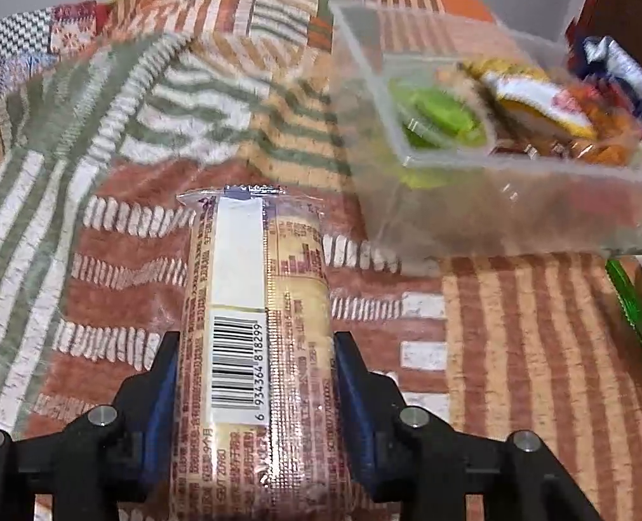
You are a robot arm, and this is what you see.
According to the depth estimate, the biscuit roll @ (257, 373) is 9.4 centimeters from the camera.
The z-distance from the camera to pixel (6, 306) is 15.7 centimeters.
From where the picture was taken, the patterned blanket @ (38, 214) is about 18.0 centimeters away.
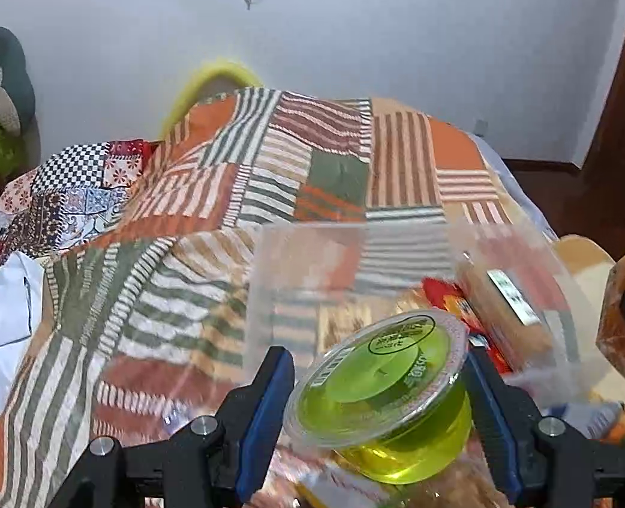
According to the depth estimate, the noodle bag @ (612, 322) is 11.8 centimeters from the camera.
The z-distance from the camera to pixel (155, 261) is 33.3 centimeters.
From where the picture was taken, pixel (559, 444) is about 5.8 centimeters away.
